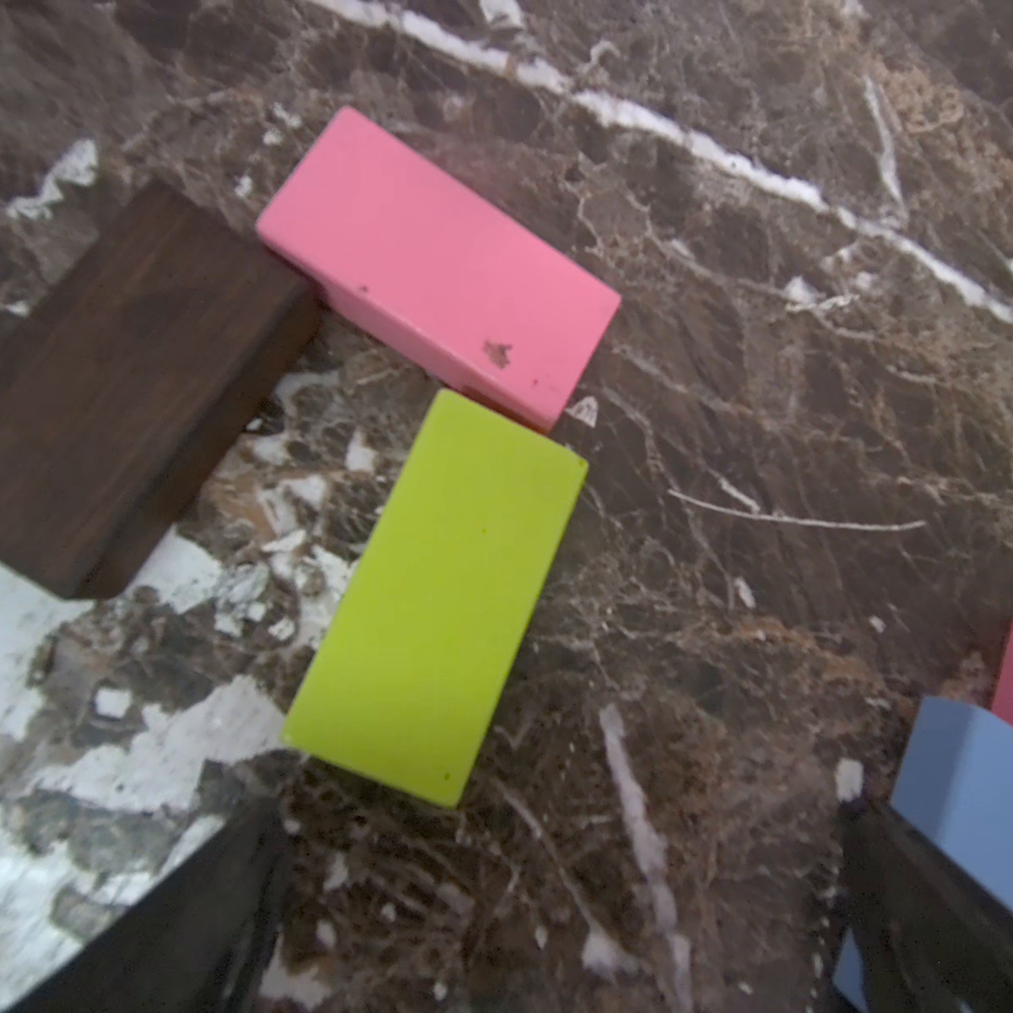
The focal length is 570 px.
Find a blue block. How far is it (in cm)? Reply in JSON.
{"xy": [986, 789], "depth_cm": 11.5}
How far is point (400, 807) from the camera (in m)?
0.10
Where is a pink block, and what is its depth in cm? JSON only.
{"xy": [442, 264], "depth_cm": 10.3}
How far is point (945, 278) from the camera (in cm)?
15.0
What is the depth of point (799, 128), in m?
0.15
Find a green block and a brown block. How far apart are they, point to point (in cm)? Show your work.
Green block: at (442, 598), depth: about 9.6 cm
Brown block: at (108, 384), depth: about 8.8 cm
Difference in the image plane: about 6.0 cm
Depth difference = 9.6 - 8.8 = 0.8 cm
Total distance = sqrt(difference in the image plane^2 + depth difference^2) = sqrt(6.0^2 + 0.8^2) = 6.1 cm
